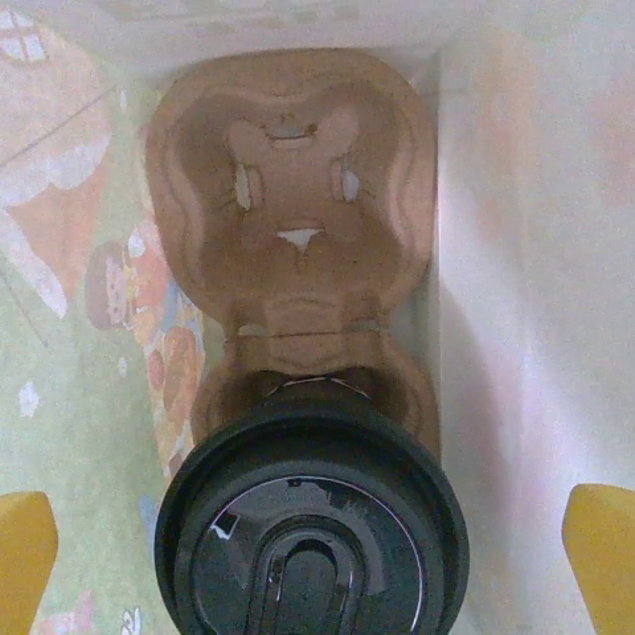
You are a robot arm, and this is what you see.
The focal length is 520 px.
> At a constant speed, which of the cardboard carrier or the takeout coffee would the camera reach sooner if heading straight for it?
The takeout coffee.
> Trimming the image from the bottom edge upward, which of the takeout coffee or the cardboard carrier stays visible longer?
The cardboard carrier.
> Taking the top-left corner as the origin, which would have the minimum y pixel coordinate, the takeout coffee or the cardboard carrier?
The cardboard carrier.
